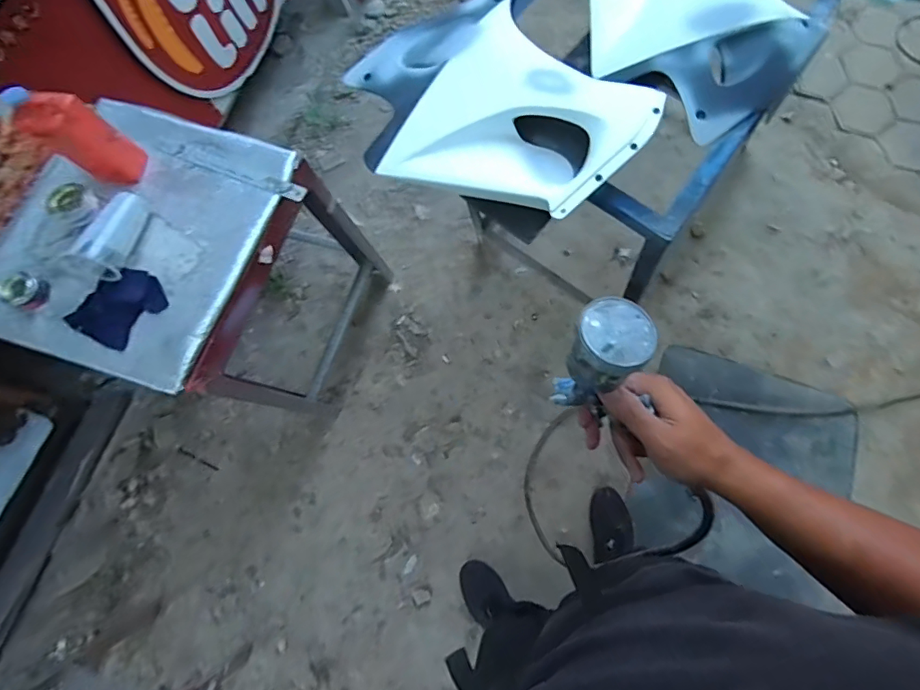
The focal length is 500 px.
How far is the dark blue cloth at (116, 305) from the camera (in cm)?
90.2
